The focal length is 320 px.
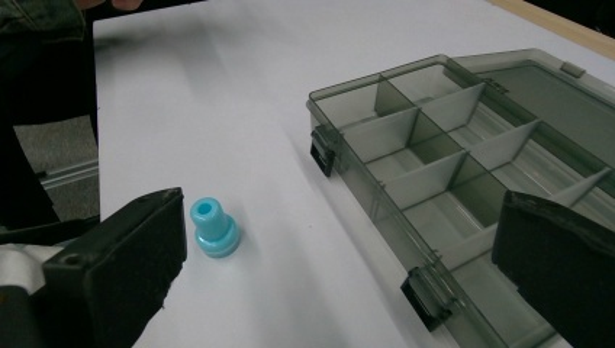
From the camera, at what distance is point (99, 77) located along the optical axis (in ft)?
1.131

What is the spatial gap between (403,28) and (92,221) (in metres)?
0.462

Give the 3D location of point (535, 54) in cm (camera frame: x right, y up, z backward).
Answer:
(23.4, 12.2, -32.0)

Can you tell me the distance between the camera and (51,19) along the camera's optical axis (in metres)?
0.311

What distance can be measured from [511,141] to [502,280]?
0.311 ft

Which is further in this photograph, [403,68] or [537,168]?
[403,68]

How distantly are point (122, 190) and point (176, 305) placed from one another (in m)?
0.108

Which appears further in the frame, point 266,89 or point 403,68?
point 266,89

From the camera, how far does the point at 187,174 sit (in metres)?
0.248

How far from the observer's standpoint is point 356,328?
17.0 cm

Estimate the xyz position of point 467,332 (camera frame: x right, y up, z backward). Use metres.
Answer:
(0.075, -0.074, -0.145)

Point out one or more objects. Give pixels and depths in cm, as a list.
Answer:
- box (450,174): 20.9 cm

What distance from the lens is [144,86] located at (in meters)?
0.330

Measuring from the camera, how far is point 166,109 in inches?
11.94

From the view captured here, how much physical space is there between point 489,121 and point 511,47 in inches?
6.54

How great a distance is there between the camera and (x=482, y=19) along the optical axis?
0.401 meters

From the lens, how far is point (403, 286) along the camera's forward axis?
0.173 metres

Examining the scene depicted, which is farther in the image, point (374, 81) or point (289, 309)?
point (374, 81)
